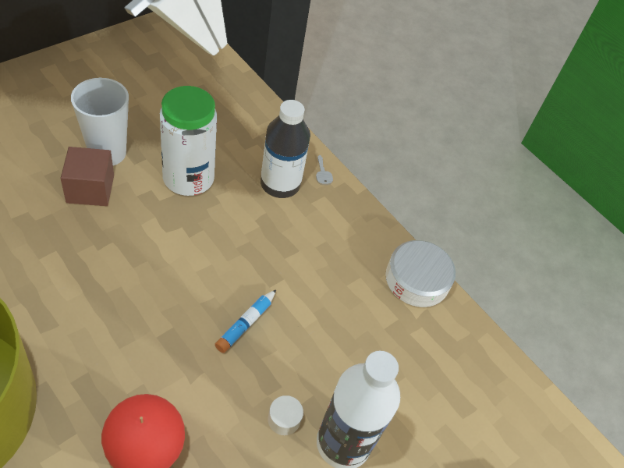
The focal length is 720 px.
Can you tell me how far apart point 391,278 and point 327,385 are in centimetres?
16.3

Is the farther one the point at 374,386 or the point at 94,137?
the point at 94,137

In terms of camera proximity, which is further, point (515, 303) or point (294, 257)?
point (515, 303)

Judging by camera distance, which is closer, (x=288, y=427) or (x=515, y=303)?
(x=288, y=427)

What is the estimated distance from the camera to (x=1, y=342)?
2.628 feet

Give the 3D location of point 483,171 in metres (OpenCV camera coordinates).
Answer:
(0.552, -0.200, 2.306)

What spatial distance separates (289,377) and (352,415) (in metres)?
0.174

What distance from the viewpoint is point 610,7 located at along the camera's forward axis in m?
1.928

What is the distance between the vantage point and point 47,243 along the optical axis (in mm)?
888

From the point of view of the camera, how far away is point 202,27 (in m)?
0.582

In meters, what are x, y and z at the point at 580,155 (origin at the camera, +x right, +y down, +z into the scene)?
(0.837, -0.244, 2.227)

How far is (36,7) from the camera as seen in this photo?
3.372ft

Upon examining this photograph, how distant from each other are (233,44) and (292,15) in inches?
8.42

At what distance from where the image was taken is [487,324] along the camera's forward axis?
909 millimetres

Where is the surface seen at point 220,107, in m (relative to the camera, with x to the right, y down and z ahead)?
(-0.137, -0.189, 1.066)

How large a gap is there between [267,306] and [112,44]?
1.711 ft

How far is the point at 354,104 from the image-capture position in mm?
2407

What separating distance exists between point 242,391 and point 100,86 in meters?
0.434

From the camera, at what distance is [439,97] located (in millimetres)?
2487

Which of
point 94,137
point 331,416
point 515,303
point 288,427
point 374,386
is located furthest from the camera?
point 515,303

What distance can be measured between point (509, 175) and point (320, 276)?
155.0 cm

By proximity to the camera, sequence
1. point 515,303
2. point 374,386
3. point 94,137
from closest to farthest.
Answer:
point 374,386
point 94,137
point 515,303

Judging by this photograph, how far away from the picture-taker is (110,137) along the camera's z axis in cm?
92.1
